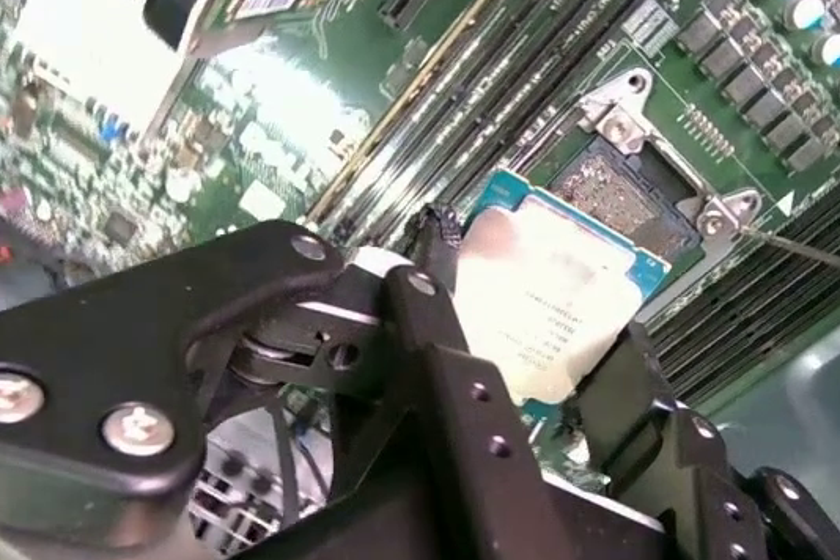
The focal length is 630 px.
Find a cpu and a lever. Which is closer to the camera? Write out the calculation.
Cpu: pixel (554, 293), depth ≈ 14.5 cm
Lever: pixel (829, 260), depth ≈ 21.1 cm
Comparison: 14.5 < 21.1
Closer: cpu
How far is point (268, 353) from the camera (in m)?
0.10
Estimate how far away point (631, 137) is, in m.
0.20
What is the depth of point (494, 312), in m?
0.15
